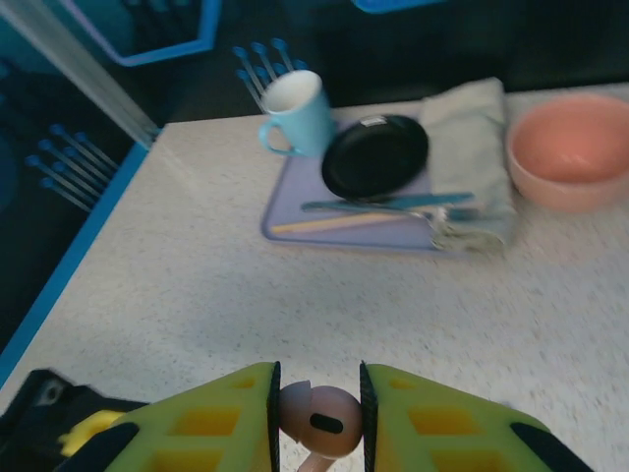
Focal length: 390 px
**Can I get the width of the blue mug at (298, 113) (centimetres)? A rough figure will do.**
The blue mug at (298, 113) is roughly 9 centimetres across.

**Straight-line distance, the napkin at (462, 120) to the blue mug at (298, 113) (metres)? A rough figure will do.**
The 3D distance between the napkin at (462, 120) and the blue mug at (298, 113) comes to 0.21 metres.

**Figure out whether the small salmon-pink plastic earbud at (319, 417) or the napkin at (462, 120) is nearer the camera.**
Comparing the napkin at (462, 120) and the small salmon-pink plastic earbud at (319, 417), the smaller distance from the camera belongs to the small salmon-pink plastic earbud.

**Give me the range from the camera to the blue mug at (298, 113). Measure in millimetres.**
In this image, the depth of the blue mug at (298, 113) is roughly 500 millimetres.

